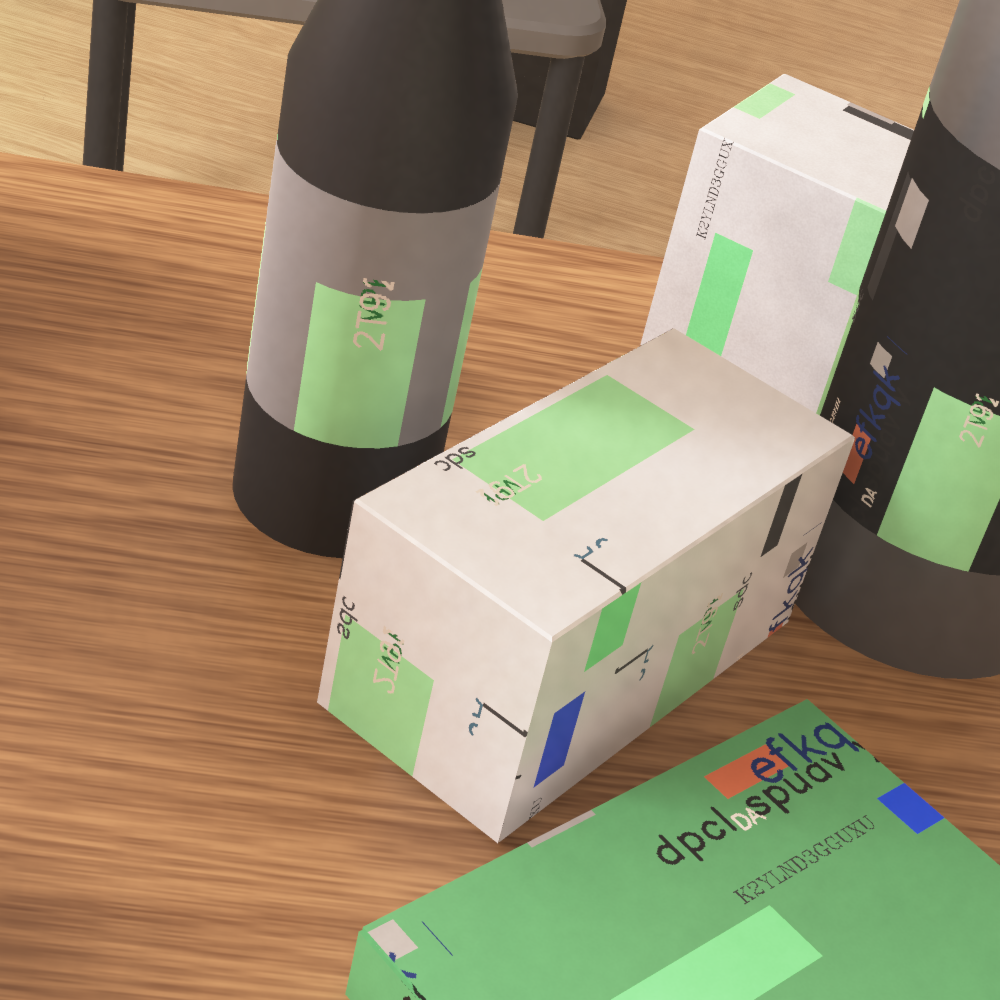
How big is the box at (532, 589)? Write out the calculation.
Physical size ≈ 15.1 cm
Edges: (351, 728), (787, 396)
Apparent size = sqrt((787 - 351)^2 + (728 - 396)^2) = 548 px
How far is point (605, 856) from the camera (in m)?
0.47
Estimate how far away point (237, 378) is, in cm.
63.0
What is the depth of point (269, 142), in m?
2.34
